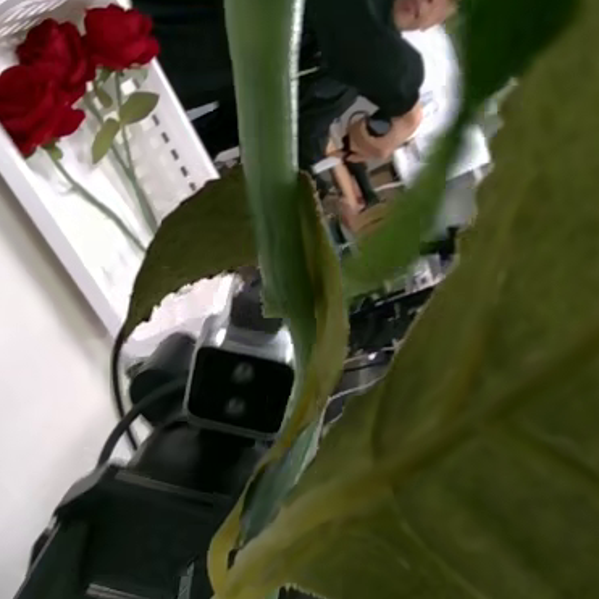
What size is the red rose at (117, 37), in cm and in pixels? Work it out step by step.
True span ~ 7.9 cm
Endpoints: (84, 43), (151, 31)
Span in the image = sqrt((151 - 84)**2 + (43 - 31)**2) = 68 px
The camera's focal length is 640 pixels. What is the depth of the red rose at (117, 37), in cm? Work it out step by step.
Distance = focal length * true span / span in the image = 640 * 7.9 / 68 = 74.4 cm
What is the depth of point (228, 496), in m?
0.250
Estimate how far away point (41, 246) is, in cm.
61.5
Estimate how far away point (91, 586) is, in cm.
25.0
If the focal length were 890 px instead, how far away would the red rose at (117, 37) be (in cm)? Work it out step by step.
Distance = focal length * true span / span in the image = 890 * 7.9 / 68 = 103.4 cm
